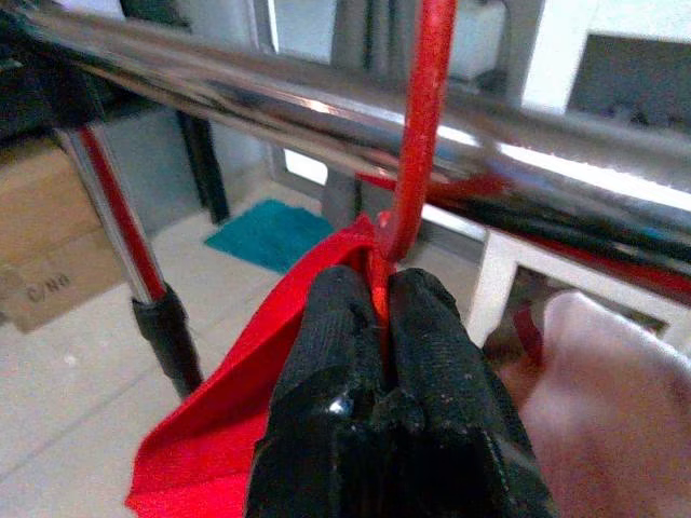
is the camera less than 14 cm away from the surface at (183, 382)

No.

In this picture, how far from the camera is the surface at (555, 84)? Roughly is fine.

58 cm.

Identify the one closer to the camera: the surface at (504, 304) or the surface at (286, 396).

The surface at (286, 396).

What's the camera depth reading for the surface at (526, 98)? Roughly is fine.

61 cm.

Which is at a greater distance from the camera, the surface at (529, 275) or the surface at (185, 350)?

The surface at (529, 275).

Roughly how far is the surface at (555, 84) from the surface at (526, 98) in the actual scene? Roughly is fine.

4 cm.

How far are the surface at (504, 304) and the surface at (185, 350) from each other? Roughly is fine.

67 cm.

